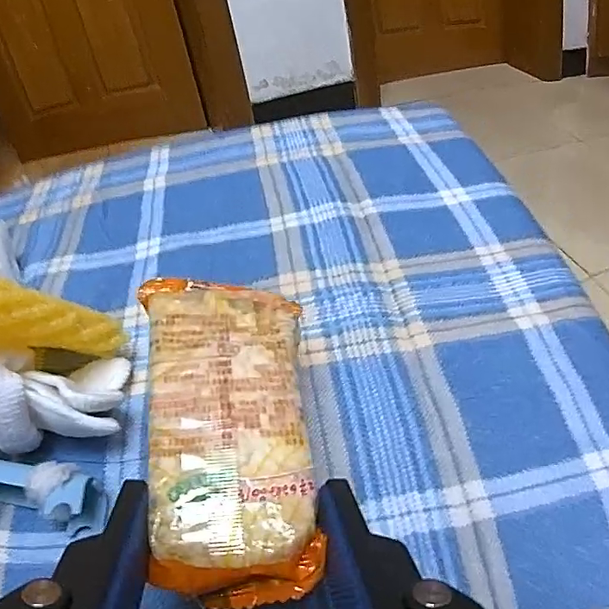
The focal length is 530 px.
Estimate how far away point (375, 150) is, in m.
0.273
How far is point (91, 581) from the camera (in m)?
0.083
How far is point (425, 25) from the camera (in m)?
1.603
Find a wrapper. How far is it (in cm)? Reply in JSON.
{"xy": [233, 523], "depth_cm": 10.7}
